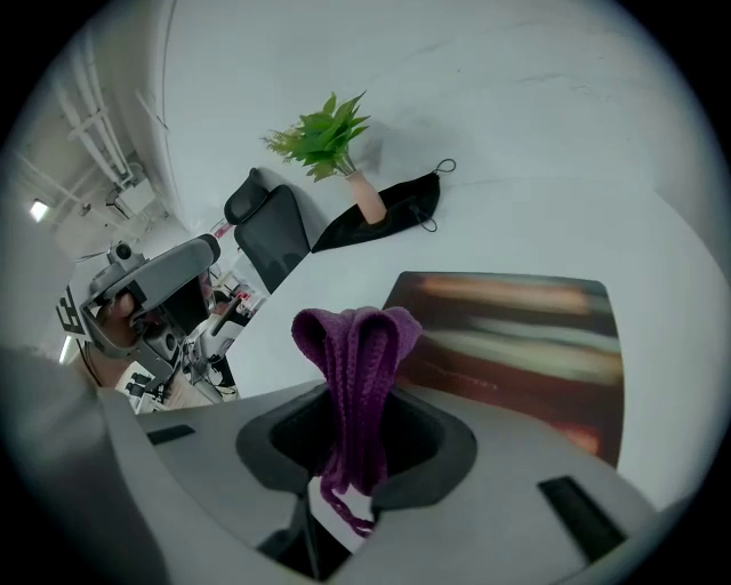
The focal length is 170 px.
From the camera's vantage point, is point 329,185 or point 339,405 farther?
point 329,185

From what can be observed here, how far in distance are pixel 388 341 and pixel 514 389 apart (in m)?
0.105

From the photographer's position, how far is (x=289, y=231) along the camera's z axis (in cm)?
73.0

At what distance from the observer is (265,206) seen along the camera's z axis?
692 mm

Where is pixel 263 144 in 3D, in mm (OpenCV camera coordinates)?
(-400, -592, 501)

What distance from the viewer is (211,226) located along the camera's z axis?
1.097 metres

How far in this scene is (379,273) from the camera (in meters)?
0.272

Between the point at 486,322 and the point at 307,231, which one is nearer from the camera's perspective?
the point at 486,322

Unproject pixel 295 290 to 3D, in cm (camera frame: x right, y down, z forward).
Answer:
(-15.9, -0.7, 38.4)

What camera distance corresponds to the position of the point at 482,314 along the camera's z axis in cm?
14.3

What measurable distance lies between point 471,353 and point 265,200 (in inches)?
35.71

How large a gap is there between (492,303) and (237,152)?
110.0cm

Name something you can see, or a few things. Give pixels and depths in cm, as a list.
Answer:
- bunched purple cloth [356, 343]: 8.6 cm

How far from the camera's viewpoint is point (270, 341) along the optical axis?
298 mm

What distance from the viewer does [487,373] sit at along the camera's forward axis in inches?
4.36

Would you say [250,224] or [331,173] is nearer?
[331,173]

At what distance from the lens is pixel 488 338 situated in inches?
4.99

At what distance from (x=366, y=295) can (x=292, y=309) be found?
0.170m
